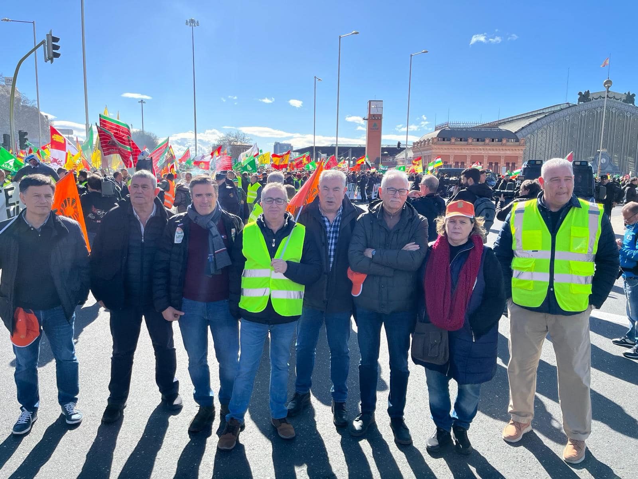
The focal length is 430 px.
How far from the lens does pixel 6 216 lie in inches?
311

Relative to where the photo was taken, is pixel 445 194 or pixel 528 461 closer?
pixel 528 461

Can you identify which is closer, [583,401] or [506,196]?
[583,401]

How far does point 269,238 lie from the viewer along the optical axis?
125 inches

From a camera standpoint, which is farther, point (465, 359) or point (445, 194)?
point (445, 194)

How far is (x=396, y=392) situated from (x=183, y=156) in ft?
68.9

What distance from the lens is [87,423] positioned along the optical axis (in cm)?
343

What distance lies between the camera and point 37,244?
3258 mm

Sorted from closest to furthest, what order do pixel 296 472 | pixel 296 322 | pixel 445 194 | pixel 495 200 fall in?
pixel 296 472 < pixel 296 322 < pixel 495 200 < pixel 445 194

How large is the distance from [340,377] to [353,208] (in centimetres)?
143

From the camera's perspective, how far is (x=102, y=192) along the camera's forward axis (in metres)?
6.09

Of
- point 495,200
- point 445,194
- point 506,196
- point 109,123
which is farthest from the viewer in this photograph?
point 445,194

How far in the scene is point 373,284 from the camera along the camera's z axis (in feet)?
10.6

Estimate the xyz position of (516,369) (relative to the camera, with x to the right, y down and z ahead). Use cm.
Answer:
(154, 101, 333)

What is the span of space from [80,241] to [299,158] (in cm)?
2205

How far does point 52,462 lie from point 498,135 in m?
79.2

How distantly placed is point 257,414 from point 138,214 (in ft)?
6.38

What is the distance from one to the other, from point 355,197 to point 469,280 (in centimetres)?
2526

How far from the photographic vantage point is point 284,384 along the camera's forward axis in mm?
3303

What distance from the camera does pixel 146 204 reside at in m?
3.50

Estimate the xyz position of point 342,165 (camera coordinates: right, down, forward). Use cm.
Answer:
(160, -506, 2939)

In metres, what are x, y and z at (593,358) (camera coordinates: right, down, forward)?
(3.02, 1.31, 4.70)

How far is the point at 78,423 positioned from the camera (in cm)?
339
